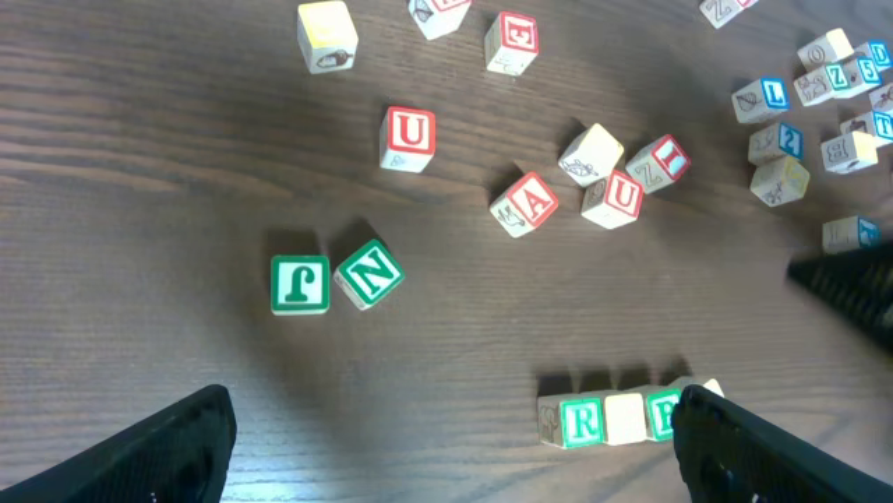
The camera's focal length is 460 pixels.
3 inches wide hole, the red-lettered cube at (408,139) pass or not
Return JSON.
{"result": true}
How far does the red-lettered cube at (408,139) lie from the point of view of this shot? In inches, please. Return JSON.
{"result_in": 11.2}
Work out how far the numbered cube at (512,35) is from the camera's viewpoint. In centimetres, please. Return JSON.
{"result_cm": 32.6}
